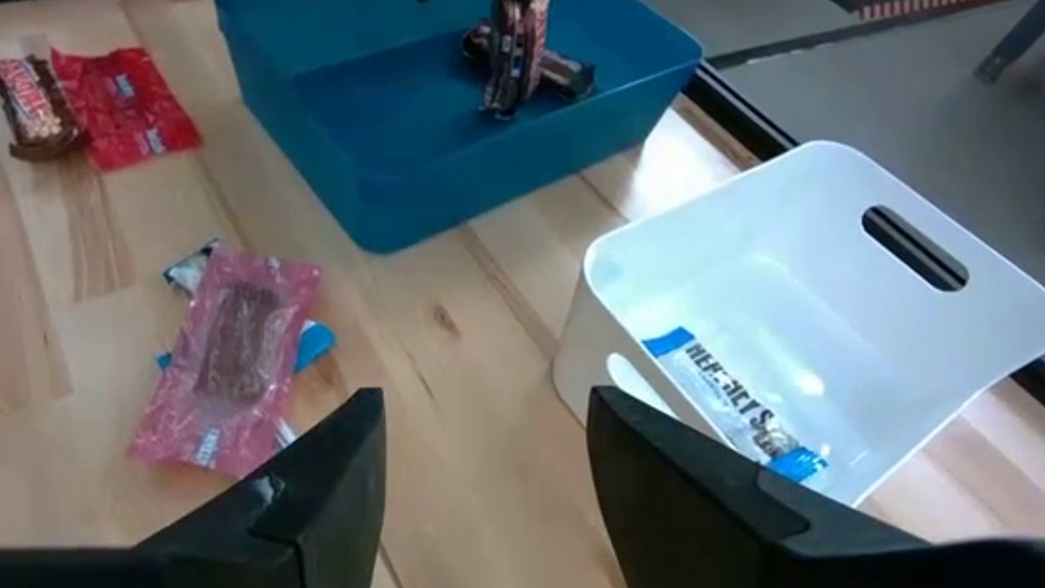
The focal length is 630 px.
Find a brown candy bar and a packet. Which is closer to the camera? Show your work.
Brown candy bar: pixel (47, 128), depth ≈ 34.9 cm
Packet: pixel (745, 421), depth ≈ 29.6 cm
Comparison: 29.6 < 34.9
Closer to the camera: packet
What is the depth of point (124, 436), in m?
0.269
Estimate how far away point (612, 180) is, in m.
0.409
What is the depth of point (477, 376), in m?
0.310
